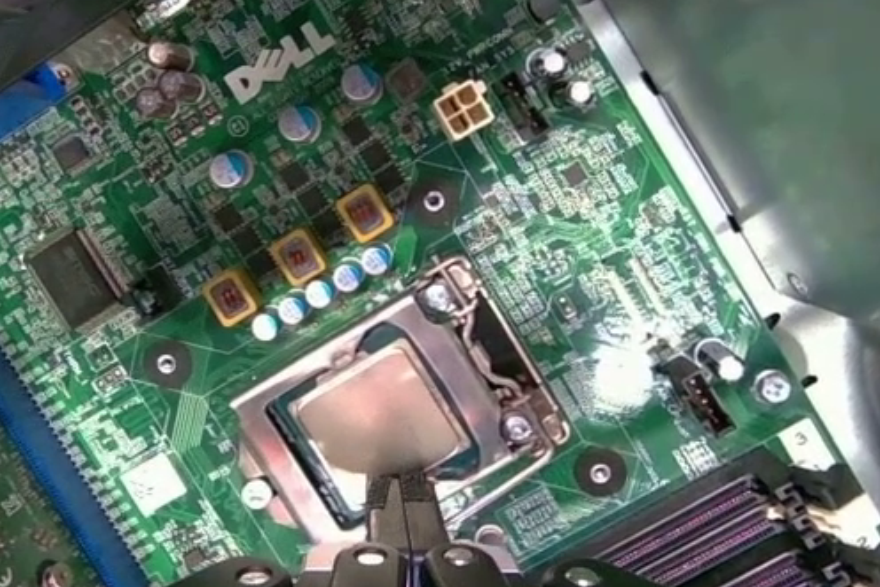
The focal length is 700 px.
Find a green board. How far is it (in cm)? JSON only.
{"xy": [586, 240], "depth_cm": 16.1}
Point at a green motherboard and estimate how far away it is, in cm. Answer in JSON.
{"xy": [542, 187], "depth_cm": 16.1}
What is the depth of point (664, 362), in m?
0.162
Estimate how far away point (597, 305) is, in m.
0.162
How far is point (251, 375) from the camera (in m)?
0.169
